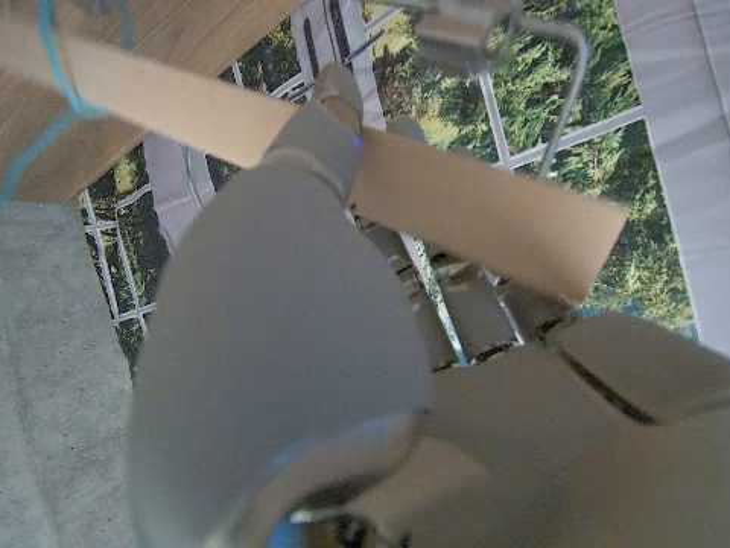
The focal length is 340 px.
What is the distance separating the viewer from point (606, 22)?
300 millimetres

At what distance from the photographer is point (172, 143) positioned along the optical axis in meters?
0.63

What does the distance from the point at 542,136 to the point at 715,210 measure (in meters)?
0.15

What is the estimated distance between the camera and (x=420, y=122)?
38.8 cm

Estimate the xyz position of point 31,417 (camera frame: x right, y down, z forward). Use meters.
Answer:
(-0.651, 0.260, 0.689)

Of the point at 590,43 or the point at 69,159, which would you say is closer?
the point at 590,43

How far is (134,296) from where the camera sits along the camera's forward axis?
28.31 inches

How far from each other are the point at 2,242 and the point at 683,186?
3.580 feet

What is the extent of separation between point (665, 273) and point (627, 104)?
0.14 m

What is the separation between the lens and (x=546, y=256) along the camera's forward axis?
0.367 ft

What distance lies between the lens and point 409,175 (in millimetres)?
129

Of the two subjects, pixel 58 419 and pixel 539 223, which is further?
pixel 58 419

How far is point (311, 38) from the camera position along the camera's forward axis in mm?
456

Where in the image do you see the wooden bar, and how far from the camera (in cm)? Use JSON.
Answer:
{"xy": [244, 128], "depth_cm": 15.7}

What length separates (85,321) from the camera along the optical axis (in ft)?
2.61

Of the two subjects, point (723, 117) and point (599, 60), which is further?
point (599, 60)

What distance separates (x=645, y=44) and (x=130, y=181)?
81.7cm

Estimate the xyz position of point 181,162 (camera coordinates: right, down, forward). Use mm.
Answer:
(-321, -180, 617)
